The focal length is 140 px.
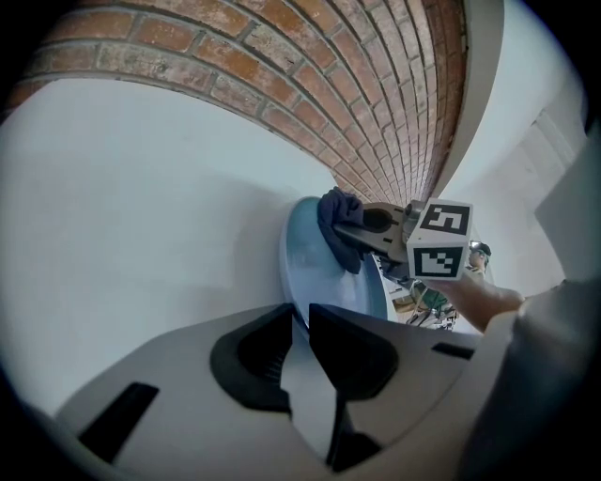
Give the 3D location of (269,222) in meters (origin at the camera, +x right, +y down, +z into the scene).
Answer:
(-0.039, -0.020, 0.182)

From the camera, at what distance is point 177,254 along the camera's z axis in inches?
3.63

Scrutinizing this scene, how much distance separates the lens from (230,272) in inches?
4.72

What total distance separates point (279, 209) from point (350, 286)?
16.6cm

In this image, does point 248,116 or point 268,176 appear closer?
point 268,176

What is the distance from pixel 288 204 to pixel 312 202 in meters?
0.053

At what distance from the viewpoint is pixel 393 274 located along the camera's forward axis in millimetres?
176

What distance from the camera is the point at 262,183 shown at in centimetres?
20.6

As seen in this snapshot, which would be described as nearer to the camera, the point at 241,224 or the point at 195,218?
the point at 195,218

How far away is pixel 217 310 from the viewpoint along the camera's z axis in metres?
0.098

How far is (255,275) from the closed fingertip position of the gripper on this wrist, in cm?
6.0

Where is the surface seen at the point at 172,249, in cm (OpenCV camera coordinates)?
(-10.0, 1.0, 9.0)

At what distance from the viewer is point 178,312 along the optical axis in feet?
0.251

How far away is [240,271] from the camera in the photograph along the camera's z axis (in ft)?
0.419

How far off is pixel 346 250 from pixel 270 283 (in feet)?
0.445

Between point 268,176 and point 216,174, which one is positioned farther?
point 268,176

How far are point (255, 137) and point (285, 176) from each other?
0.355ft

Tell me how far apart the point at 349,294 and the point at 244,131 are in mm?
352

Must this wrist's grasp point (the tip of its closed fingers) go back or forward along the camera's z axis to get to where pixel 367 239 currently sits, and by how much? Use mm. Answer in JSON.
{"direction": "forward", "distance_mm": 81}

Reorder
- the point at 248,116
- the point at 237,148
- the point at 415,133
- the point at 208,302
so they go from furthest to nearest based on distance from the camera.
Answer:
the point at 415,133 > the point at 248,116 > the point at 237,148 > the point at 208,302

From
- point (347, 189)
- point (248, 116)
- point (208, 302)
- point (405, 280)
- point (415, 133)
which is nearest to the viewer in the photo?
point (208, 302)

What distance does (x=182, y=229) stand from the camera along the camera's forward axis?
10.2cm

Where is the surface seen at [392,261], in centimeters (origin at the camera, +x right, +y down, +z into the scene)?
(11.8, 3.1, 16.0)

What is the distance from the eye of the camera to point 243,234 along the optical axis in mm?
148

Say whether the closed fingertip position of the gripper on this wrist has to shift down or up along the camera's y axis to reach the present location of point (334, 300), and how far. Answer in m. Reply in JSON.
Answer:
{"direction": "down", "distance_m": 0.031}

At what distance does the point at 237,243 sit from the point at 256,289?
5.0 centimetres

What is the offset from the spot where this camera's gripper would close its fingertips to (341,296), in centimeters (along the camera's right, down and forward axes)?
(5.3, 3.2, 8.2)
